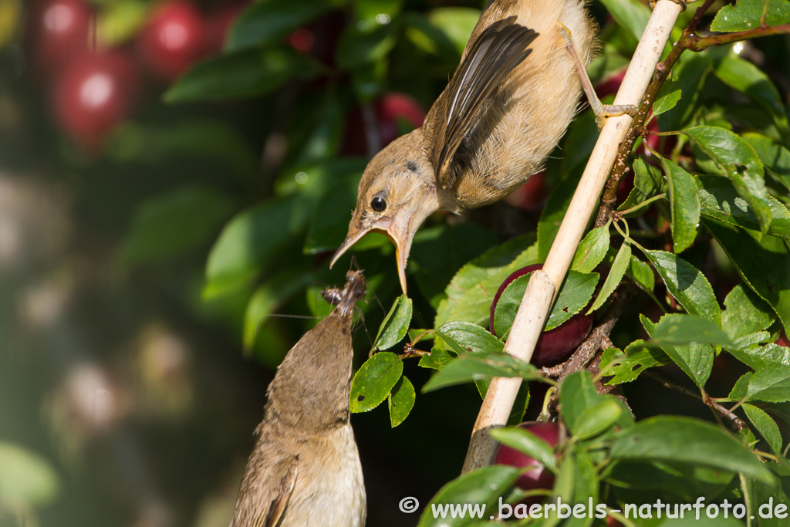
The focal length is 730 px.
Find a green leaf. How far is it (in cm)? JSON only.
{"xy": [687, 446], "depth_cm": 15.8}
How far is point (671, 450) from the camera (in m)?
0.159
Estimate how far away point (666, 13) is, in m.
0.210
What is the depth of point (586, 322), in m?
0.219
